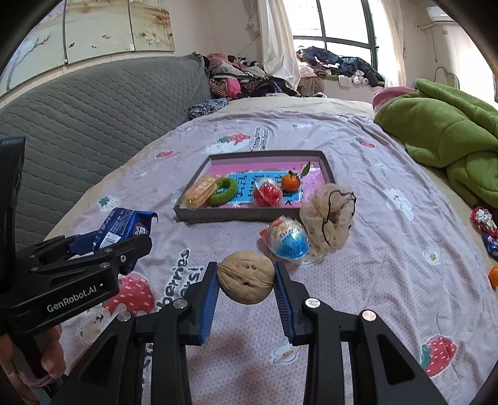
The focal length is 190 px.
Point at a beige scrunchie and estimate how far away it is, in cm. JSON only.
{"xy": [327, 212], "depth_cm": 23.5}
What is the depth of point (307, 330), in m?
0.06
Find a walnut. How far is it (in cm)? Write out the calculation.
Pixel: (246, 273)
Edge pixels: (245, 250), (245, 304)
Apparent size = 304 - 250 = 54 px
True size ~ 3.1 cm
Depth = focal length * true size / apparent size = 190 * 3.1 / 54 = 10.9 cm
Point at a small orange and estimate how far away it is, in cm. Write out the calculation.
Pixel: (291, 182)
Edge pixels: (286, 191), (295, 173)
Apparent size = sqrt((295 - 286)**2 + (191 - 173)**2) = 20 px
True size ~ 3.9 cm
Depth = focal length * true size / apparent size = 190 * 3.9 / 20 = 37.0 cm
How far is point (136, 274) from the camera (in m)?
0.26
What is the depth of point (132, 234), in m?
0.14
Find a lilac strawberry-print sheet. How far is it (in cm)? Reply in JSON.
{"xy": [408, 262], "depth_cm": 20.0}
